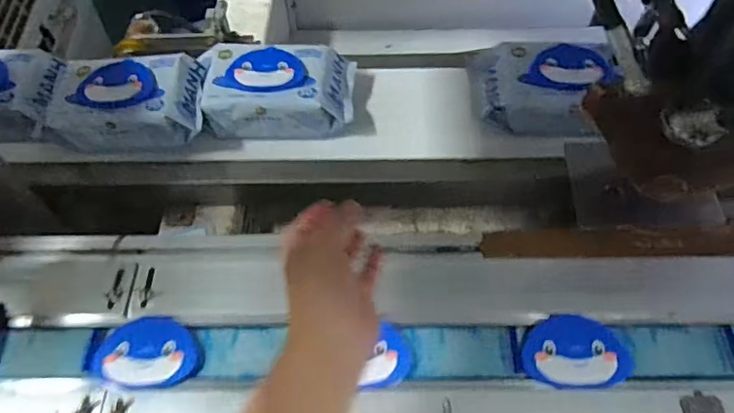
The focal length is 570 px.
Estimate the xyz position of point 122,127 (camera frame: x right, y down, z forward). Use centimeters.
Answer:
(-29.5, -9.6, 68.6)

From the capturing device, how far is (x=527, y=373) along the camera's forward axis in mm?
510

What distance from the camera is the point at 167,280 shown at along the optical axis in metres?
0.573

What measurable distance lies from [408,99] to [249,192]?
0.245 meters

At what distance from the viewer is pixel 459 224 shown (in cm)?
78.4

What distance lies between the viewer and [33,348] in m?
0.551

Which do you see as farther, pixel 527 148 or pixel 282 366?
pixel 527 148

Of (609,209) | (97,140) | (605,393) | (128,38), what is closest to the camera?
(605,393)

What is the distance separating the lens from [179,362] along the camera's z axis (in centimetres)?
52.7

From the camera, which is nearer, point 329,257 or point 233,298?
point 329,257

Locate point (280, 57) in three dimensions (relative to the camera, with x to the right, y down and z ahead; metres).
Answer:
(-0.106, -0.183, 0.700)

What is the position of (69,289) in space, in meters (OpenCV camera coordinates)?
(-0.305, 0.085, 0.584)

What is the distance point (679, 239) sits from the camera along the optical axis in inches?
22.94

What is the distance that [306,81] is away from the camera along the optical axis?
68.6 cm

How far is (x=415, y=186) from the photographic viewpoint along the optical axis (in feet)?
2.681

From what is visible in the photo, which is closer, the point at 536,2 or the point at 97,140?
the point at 97,140

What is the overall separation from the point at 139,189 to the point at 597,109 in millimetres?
542

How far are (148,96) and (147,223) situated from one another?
0.518ft

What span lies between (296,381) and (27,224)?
454mm

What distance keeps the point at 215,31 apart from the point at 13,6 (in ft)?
2.433

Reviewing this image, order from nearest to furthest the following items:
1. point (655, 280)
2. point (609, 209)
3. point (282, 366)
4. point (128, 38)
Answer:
1. point (282, 366)
2. point (655, 280)
3. point (609, 209)
4. point (128, 38)

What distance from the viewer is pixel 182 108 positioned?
0.680m

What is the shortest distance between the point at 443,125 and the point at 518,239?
7.99 inches
